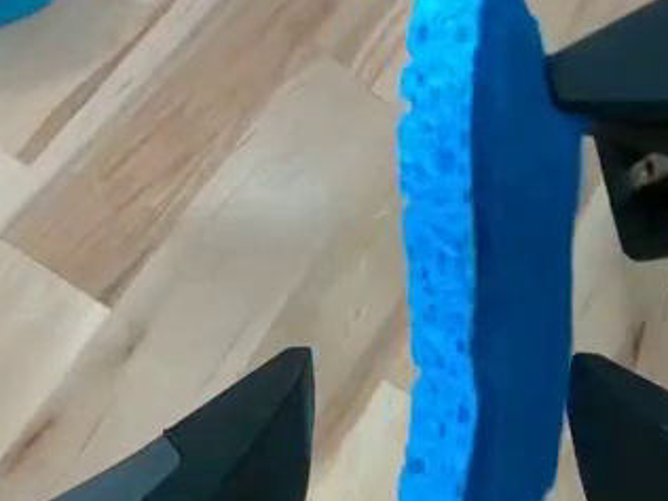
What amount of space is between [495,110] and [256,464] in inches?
3.25

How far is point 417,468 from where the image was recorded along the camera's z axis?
131 millimetres

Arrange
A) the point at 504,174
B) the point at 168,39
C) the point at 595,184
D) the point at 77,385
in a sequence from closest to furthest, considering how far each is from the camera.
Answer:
the point at 504,174
the point at 77,385
the point at 168,39
the point at 595,184

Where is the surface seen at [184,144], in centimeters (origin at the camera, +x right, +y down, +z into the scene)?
(-4.9, -3.5, 23.2)

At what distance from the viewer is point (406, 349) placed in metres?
0.249

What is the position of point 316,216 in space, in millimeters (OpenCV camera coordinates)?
(-6, -12, 245)

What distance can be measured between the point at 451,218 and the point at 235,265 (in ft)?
0.398

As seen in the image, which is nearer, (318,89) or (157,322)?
(157,322)

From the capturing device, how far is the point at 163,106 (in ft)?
0.762

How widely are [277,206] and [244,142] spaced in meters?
0.025

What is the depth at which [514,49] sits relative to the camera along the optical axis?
0.132 m

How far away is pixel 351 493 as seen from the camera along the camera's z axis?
9.15 inches

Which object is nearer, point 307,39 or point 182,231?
point 182,231

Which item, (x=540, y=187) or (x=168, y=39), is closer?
(x=540, y=187)

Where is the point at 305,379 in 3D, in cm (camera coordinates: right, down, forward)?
(-0.4, 1.8, 9.3)

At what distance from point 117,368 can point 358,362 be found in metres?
0.079

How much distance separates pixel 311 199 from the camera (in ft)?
0.804

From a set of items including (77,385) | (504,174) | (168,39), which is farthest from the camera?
(168,39)

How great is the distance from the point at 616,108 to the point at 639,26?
0.068ft

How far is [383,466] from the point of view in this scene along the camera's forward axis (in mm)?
238

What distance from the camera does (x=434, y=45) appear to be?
4.96 inches

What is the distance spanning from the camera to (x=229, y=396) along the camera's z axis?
86 mm
